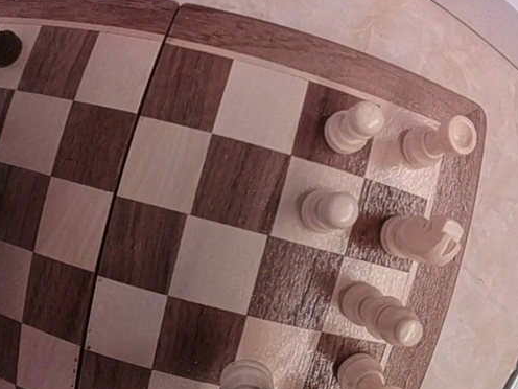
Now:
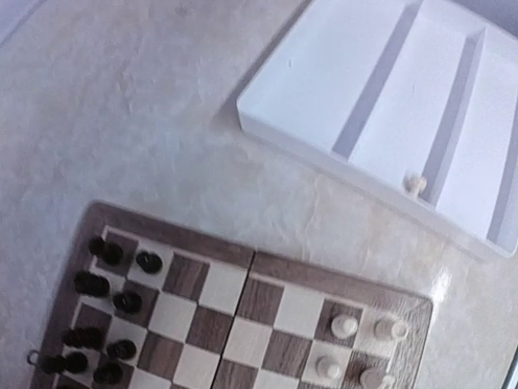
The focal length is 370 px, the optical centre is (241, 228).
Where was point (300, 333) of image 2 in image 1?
[265, 143]
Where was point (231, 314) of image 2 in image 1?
[132, 112]
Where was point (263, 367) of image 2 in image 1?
[196, 212]
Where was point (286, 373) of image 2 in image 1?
[241, 224]
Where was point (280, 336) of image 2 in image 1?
[226, 148]
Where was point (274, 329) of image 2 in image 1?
[214, 137]
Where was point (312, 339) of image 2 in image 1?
[290, 155]
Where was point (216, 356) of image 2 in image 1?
[106, 193]
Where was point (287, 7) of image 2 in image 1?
out of view
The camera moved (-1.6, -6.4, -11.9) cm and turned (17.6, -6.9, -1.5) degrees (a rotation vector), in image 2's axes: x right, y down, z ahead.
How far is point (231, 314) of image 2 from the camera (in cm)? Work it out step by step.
Match in image 1: (132, 112)
Lens distortion: too large to triangulate
Estimated depth ≈ 25.9 cm
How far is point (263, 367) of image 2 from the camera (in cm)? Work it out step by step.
Match in image 1: (196, 212)
Lens distortion: too large to triangulate
Estimated depth ≈ 24.8 cm
